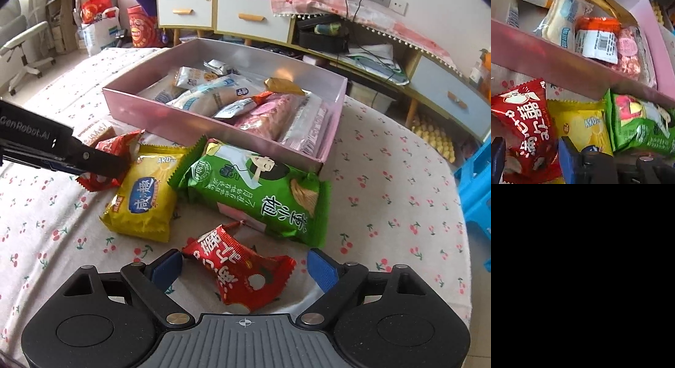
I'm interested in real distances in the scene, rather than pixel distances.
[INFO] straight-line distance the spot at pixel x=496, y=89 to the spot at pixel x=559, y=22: 0.088 m
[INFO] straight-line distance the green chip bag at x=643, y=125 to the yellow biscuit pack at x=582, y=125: 0.055 m
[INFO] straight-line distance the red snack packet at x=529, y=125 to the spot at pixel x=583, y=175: 0.060 m
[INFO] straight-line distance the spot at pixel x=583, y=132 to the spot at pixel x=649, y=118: 0.063 m
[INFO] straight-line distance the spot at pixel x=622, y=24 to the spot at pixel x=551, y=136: 0.181 m
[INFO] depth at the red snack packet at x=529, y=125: 0.148 m
